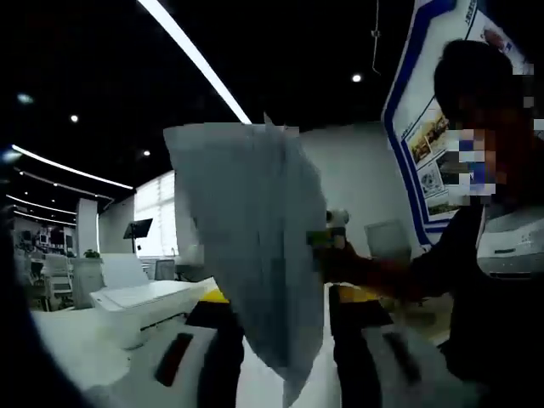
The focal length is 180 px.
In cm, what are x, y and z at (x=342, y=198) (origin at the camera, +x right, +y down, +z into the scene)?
(79.4, -7.6, 238.8)

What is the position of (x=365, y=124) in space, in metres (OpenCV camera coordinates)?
(1.308, -1.277, 2.467)

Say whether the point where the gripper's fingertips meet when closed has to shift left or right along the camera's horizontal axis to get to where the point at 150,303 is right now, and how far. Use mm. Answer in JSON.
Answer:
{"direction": "left", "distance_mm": 366}

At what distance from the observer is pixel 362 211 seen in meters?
2.29

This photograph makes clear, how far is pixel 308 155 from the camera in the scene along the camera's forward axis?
2.61 m

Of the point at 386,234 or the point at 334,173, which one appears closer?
the point at 386,234

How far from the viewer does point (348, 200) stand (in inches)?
93.18

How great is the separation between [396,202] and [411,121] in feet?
3.80

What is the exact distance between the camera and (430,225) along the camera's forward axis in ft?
5.13

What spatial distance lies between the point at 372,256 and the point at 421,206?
1017 millimetres

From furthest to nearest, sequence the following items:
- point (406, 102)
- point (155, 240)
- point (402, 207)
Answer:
point (155, 240) > point (402, 207) > point (406, 102)

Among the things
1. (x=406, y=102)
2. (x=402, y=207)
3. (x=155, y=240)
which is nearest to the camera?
(x=406, y=102)

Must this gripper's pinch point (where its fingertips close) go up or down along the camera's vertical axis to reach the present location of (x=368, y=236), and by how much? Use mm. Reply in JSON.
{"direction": "down", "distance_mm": 269}

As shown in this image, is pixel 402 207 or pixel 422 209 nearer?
pixel 422 209

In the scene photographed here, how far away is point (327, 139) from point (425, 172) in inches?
60.37

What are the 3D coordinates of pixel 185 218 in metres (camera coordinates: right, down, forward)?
(-1.814, 0.258, 2.924)

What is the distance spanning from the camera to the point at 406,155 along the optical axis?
1877 millimetres

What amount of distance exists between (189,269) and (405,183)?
11.045ft

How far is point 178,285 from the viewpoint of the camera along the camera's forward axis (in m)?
0.55

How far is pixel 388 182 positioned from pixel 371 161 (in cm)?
39.1

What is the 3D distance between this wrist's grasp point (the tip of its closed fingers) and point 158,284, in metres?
0.72

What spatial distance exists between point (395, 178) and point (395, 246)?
119.3 cm

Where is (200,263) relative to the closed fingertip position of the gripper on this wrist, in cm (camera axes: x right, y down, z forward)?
(-116.9, 78.1, 206.6)

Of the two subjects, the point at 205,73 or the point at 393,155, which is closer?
the point at 205,73

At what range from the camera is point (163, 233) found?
3.03m

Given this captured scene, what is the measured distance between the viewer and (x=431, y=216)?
1536mm

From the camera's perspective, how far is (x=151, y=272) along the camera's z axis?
7.398ft
